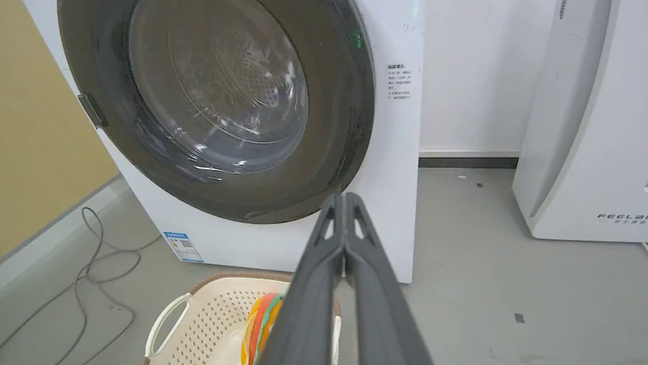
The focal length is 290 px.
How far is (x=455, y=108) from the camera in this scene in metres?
0.877

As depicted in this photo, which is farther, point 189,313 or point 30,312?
point 30,312

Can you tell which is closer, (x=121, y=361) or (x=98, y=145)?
(x=121, y=361)

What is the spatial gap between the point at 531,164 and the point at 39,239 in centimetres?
150.9

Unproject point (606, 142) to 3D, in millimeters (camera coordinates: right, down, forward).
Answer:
(530, -75, 497)

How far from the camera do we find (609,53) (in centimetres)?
41.8

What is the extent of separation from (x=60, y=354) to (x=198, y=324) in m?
0.400

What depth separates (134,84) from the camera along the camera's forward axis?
49.3 centimetres

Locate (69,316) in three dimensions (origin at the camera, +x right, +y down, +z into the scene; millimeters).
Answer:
(-661, 346, 744)

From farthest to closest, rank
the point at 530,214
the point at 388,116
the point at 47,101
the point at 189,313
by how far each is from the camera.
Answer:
the point at 47,101, the point at 530,214, the point at 189,313, the point at 388,116

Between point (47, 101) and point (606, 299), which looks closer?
point (606, 299)

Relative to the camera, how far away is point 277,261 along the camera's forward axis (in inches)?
27.11

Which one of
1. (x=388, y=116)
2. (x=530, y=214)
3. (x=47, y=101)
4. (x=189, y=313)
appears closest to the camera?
(x=388, y=116)

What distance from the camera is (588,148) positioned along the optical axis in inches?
20.22

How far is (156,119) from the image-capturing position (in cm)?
53.0

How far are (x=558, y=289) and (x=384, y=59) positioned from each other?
62.7 cm

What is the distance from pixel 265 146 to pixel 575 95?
1.938 ft

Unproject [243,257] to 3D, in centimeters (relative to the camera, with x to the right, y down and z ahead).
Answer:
(-19.6, 18.3, 71.2)

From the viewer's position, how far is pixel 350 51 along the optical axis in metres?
0.332

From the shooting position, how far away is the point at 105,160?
1.142 meters

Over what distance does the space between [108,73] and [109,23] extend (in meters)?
0.080

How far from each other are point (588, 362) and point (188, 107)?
0.867 metres

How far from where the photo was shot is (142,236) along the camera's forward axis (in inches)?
38.23
